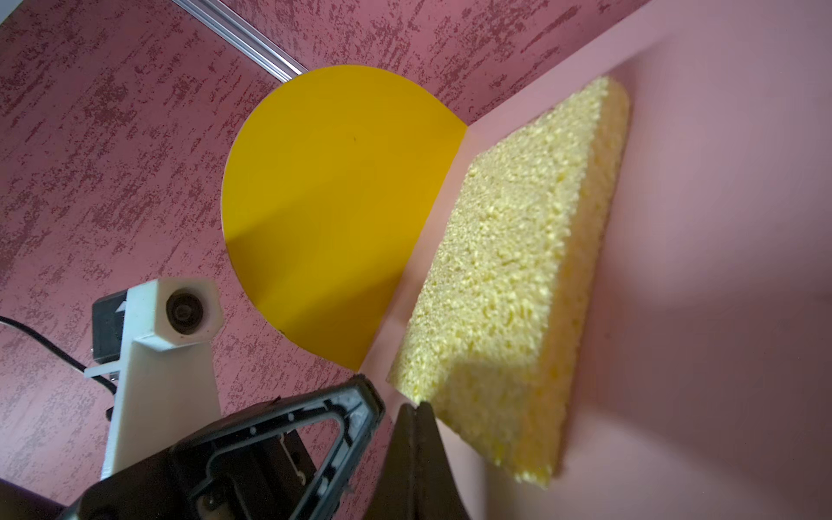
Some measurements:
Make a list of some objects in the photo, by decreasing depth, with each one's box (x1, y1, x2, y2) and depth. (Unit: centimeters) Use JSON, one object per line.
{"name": "yellow round disc", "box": [221, 65, 466, 370], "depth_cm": 19.8}
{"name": "yellow sponge", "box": [389, 77, 629, 486], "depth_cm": 8.9}

